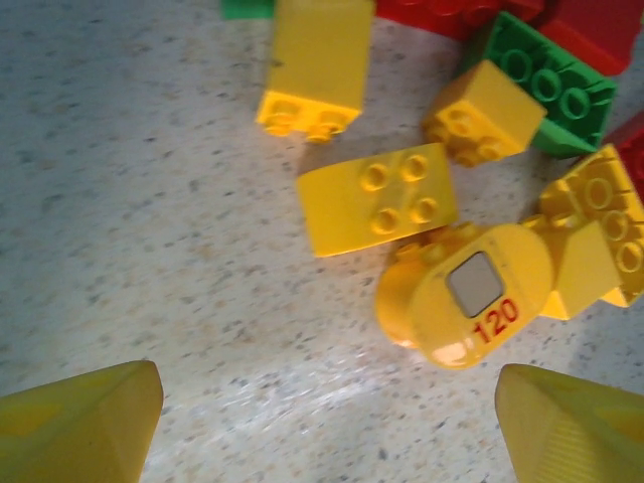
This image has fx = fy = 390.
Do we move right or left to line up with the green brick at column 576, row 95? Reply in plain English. Horizontally, the green brick at column 576, row 95 is offset from the gripper to the right.
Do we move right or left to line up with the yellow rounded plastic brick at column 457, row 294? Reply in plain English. Horizontally, the yellow rounded plastic brick at column 457, row 294 is offset from the gripper to the right.
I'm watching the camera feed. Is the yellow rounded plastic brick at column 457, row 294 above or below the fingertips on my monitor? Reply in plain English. In the shot, the yellow rounded plastic brick at column 457, row 294 is above the fingertips.
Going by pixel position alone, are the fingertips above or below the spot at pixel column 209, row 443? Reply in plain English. In the image, the fingertips are above the spot at pixel column 209, row 443.
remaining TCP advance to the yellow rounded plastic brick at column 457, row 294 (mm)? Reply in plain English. Only counting the approach direction, the yellow rounded plastic brick at column 457, row 294 is forward of the fingertip plane by 45 millimetres.
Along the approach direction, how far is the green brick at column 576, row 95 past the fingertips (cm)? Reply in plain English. Depth-wise, along the approach, the green brick at column 576, row 95 lies in front of the fingers by 10.7 centimetres.
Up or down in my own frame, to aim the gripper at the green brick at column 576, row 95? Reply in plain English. For pointing at the green brick at column 576, row 95, the required vertical shift in the tool frame is up.
